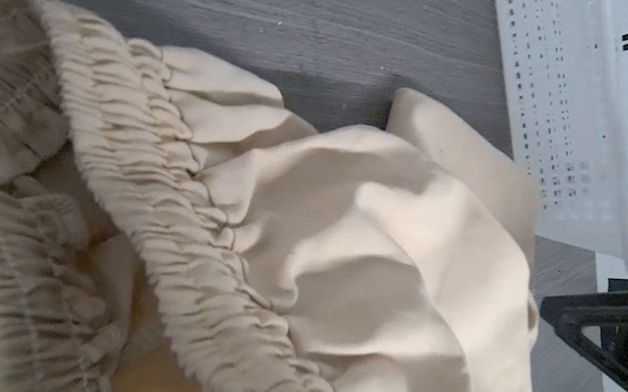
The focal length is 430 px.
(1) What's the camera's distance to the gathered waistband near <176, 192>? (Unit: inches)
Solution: 5.1 inches
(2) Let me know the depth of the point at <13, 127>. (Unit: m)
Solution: 0.150 meters
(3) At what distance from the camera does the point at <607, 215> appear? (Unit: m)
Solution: 0.343 meters
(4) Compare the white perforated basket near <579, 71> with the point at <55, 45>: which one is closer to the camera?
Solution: the point at <55, 45>
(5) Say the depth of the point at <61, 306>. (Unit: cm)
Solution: 12.1 centimeters
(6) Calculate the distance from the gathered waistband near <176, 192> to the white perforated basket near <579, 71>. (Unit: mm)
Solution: 353 millimeters
